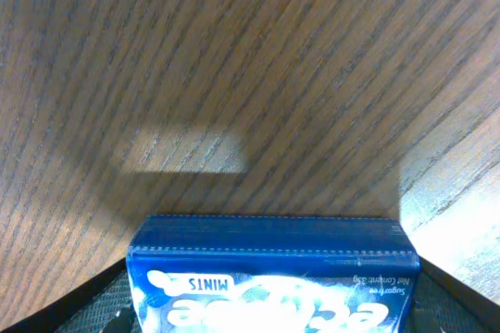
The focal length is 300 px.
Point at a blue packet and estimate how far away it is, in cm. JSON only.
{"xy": [233, 274], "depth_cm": 7.5}
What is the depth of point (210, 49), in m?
0.075
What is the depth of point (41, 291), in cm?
11.8
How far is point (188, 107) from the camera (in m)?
0.082
